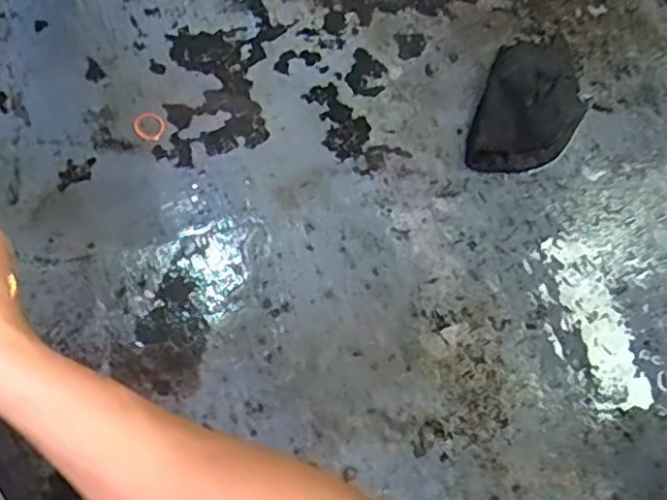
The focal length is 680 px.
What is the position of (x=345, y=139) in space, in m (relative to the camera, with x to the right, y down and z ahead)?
(0.015, -0.137, 0.840)

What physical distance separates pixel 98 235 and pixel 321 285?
263 mm

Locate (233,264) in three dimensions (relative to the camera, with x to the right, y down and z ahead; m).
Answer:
(-0.112, 0.016, 0.768)

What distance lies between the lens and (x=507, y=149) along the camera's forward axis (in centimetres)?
81.0

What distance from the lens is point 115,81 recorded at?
2.876 feet

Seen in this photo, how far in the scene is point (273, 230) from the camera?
2.579ft

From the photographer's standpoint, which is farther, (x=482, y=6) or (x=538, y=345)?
(x=482, y=6)

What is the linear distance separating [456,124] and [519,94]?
0.084 meters

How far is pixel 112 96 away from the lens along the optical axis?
86.8 centimetres

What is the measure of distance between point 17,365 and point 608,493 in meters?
0.575

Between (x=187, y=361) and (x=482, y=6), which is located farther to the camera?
(x=482, y=6)

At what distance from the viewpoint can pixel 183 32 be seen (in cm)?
90.8

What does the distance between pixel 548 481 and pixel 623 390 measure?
128mm

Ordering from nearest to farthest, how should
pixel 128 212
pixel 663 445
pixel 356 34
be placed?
pixel 663 445
pixel 128 212
pixel 356 34

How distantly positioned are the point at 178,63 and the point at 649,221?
2.024 ft

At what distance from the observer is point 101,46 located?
898mm

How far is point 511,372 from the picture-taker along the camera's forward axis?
724 mm

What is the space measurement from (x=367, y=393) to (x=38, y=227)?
0.423 m

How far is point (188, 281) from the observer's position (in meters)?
0.758

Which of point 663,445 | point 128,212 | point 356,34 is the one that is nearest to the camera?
point 663,445

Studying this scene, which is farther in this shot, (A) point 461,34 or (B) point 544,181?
(A) point 461,34

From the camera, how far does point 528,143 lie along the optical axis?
2.657 feet

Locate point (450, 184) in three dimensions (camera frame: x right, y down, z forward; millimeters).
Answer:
(141, -79, 811)
